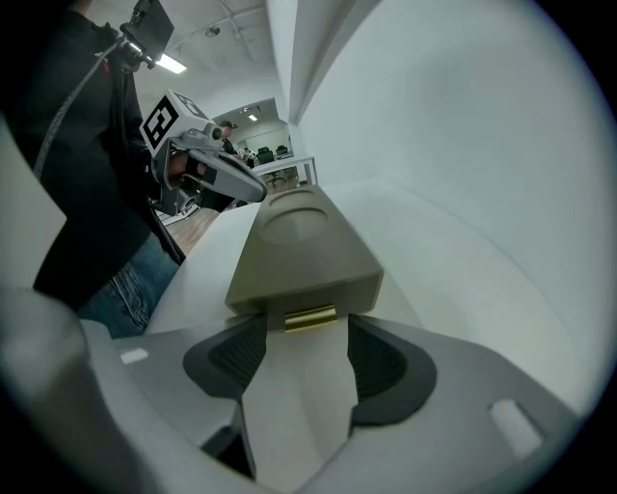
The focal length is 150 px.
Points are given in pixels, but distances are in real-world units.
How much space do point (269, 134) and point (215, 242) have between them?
529.7cm

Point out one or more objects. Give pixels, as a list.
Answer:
- ceiling lamp [172, 65]

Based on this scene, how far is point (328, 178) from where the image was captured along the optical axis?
127.3 centimetres

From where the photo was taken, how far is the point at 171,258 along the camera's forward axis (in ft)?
0.806

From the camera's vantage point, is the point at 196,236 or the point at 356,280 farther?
the point at 196,236

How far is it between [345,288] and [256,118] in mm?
5697

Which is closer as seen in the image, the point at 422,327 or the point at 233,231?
the point at 422,327

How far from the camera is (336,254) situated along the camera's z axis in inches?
4.58

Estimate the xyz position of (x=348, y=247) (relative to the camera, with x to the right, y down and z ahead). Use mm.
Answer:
(36, 3, 120)

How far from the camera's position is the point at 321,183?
1680 millimetres

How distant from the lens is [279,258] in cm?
12.7

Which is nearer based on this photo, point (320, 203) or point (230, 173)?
point (230, 173)

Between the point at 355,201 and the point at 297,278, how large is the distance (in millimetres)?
312

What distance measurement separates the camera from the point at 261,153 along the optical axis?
3.457 meters

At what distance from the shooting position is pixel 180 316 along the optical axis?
164mm

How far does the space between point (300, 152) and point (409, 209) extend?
3016 millimetres

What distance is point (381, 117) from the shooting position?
13.67 inches

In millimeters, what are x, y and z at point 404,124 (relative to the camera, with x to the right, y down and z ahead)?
(259, -315, 276)
